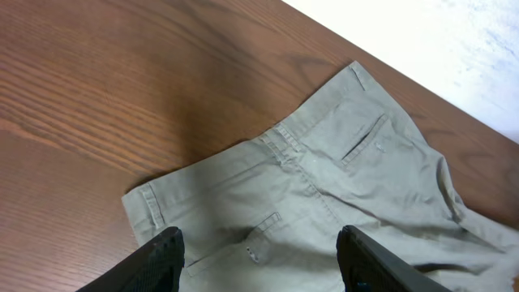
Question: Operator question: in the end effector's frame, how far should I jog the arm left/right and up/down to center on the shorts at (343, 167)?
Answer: Move 12.9 centimetres to the right and 14.1 centimetres down.

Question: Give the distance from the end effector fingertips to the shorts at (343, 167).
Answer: That's about 34.7 centimetres.

